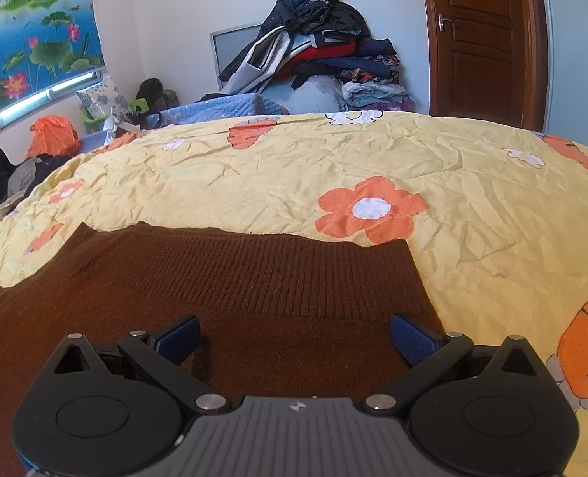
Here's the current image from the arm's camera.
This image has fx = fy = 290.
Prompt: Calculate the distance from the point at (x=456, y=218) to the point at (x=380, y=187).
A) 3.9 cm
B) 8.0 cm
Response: B

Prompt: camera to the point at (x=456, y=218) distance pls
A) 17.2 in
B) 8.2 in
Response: B

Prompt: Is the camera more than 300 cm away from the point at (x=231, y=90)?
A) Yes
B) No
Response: B

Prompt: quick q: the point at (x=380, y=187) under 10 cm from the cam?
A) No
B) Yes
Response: A

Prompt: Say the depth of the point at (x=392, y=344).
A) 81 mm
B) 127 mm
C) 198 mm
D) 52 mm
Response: B

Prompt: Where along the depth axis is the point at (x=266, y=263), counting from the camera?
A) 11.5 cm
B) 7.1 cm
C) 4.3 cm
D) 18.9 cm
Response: D

